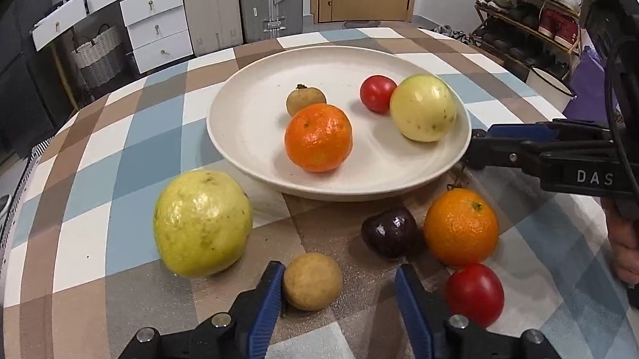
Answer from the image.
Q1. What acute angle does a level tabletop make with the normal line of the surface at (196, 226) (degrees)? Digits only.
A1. 51

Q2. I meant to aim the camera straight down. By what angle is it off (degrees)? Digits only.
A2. 42

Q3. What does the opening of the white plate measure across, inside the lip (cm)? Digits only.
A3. 19.1

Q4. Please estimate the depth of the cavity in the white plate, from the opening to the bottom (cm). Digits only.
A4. 2.5

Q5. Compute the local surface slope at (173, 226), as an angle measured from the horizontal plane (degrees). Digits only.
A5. 30

